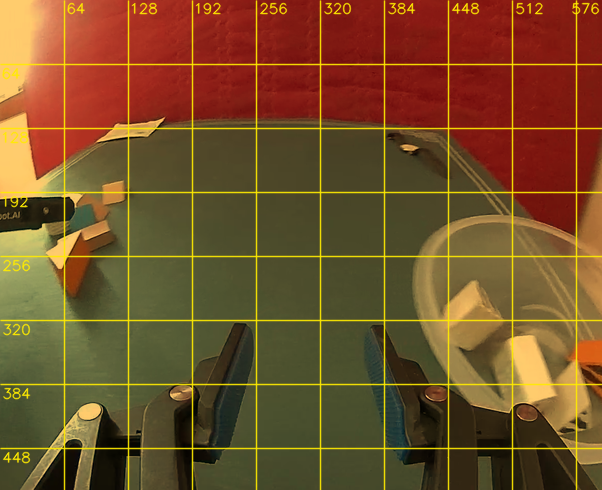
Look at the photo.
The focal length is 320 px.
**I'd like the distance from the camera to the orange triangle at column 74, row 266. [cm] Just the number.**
22.0

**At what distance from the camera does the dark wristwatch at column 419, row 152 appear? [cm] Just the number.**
46.2

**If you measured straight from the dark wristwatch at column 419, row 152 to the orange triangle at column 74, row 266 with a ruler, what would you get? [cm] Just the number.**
47.9

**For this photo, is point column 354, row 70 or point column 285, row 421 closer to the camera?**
point column 285, row 421

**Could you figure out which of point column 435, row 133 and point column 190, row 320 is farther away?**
point column 435, row 133

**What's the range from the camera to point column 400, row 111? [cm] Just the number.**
61.6

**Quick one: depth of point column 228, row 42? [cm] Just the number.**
57.5

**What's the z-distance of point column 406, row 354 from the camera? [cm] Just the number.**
17.9

